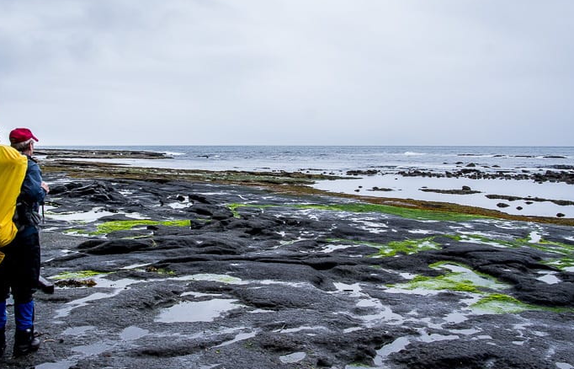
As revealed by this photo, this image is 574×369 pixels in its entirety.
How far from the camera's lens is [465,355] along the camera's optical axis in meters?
6.05

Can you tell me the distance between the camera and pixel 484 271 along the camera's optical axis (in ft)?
37.0

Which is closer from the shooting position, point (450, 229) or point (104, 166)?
point (450, 229)

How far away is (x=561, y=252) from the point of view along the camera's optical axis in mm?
14282

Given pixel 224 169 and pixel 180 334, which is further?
pixel 224 169

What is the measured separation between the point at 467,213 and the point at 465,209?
6.60ft

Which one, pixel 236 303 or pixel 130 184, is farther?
pixel 130 184

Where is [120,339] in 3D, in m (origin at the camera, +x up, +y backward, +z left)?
(-2.07, -6.00, 2.22)

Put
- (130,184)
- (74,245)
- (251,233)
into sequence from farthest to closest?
(130,184) → (251,233) → (74,245)

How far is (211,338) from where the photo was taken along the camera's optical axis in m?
6.24

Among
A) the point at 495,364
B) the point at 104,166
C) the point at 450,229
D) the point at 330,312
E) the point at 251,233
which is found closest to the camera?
the point at 495,364

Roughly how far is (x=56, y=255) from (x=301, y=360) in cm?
776

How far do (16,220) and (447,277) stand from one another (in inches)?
350

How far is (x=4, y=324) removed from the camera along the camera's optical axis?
202 inches

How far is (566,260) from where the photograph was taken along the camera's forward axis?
1296 cm

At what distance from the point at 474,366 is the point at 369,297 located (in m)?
2.94

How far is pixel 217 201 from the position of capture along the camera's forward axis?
23.6m

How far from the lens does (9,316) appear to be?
6364 mm

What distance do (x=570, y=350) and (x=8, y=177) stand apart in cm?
746

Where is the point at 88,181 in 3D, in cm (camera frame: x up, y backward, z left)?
(17, -2681, 1190)

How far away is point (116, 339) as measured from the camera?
6015 mm

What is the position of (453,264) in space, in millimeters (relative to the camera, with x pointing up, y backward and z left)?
(-2032, -12002, -4222)

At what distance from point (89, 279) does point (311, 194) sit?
72.7 ft
